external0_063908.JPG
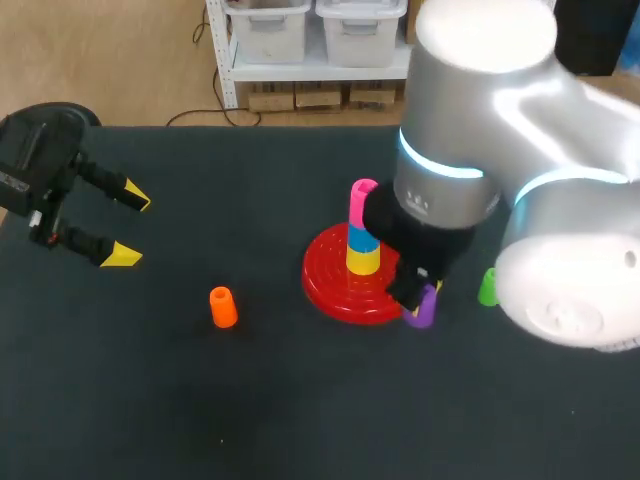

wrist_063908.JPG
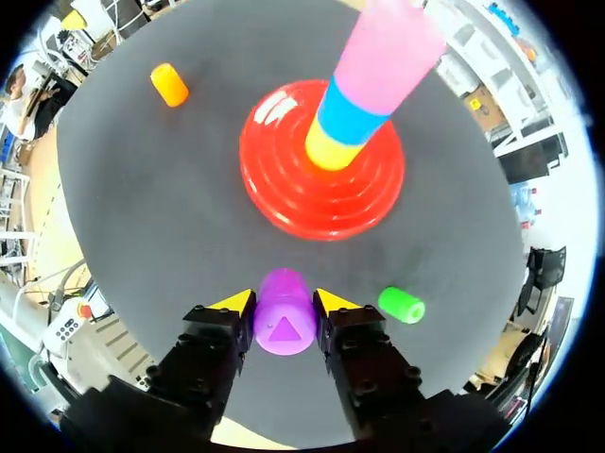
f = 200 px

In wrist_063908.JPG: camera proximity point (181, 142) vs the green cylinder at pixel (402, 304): green cylinder at pixel (402, 304)
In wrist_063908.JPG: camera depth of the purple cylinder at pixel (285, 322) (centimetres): 7.8
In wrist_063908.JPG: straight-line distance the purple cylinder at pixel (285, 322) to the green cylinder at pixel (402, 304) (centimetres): 14.0
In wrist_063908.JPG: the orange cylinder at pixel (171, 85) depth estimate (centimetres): 15.7
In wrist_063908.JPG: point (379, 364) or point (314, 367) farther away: point (314, 367)
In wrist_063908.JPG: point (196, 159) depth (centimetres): 19.1
